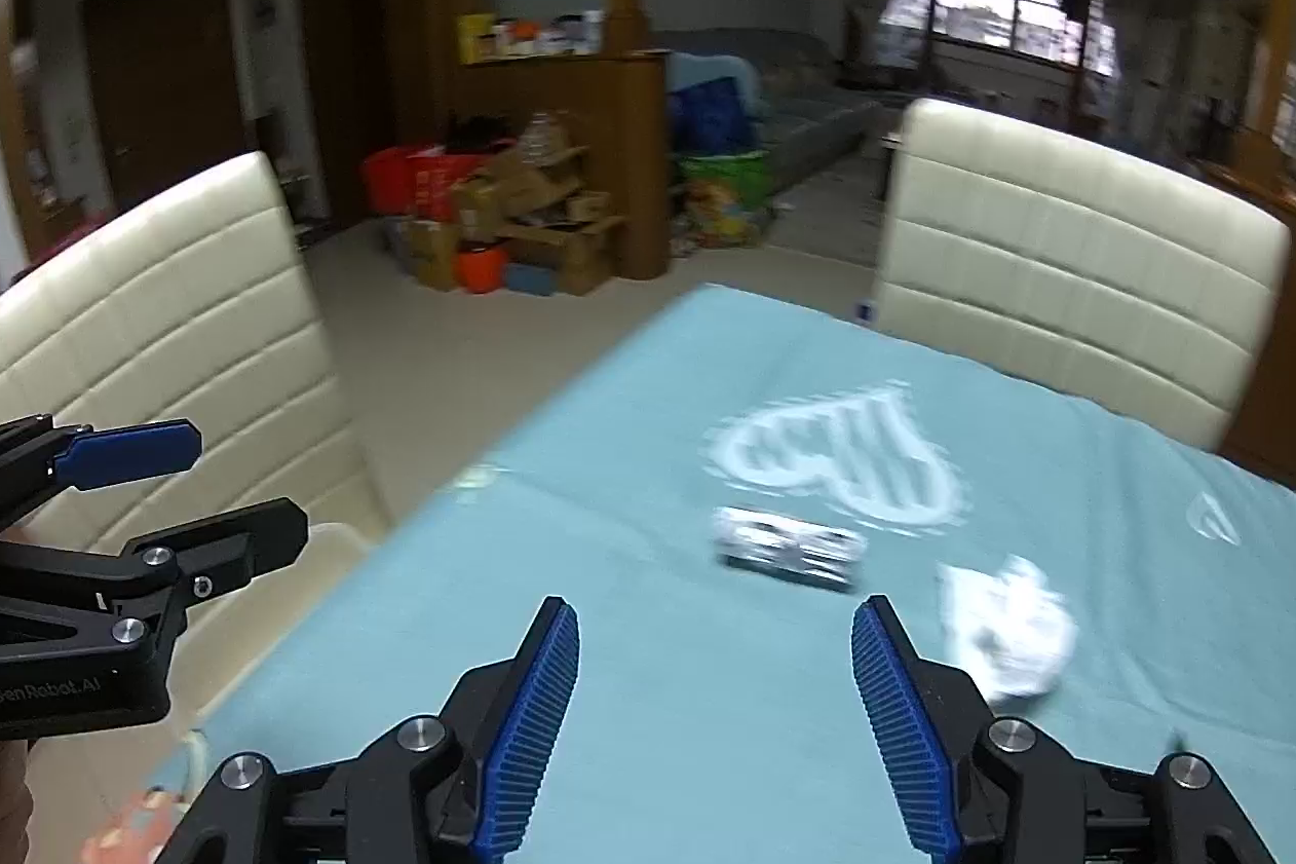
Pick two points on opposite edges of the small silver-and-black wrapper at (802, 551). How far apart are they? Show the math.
Physical size ≈ 7.7 cm
Opposite edges: (714, 531), (858, 564)
Size in the image = √((858 − 714)² + (564 − 531)²) = 148 px
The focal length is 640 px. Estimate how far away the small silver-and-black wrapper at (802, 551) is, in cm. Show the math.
Distance = focal length × physical size / size in the image = 640 × 7.7 / 148 = 33.3 cm
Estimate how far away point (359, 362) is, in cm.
191.8
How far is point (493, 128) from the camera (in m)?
2.07
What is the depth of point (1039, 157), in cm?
47.5
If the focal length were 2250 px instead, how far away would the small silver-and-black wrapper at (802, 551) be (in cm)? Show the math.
Distance = focal length × physical size / size in the image = 2250 × 7.7 / 148 = 117.1 cm
